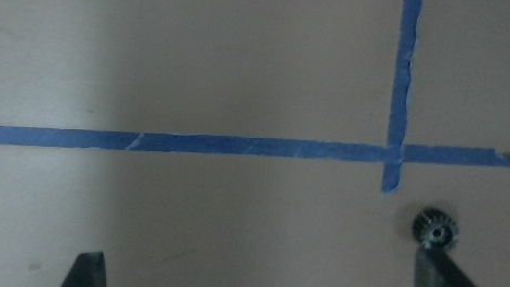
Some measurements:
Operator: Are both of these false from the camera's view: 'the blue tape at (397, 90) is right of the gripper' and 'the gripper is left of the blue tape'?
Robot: no
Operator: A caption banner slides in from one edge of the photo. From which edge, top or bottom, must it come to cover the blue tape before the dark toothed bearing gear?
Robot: top
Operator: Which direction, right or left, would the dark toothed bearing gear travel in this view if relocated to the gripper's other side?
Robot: left
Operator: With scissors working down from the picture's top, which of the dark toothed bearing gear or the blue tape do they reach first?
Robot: the blue tape
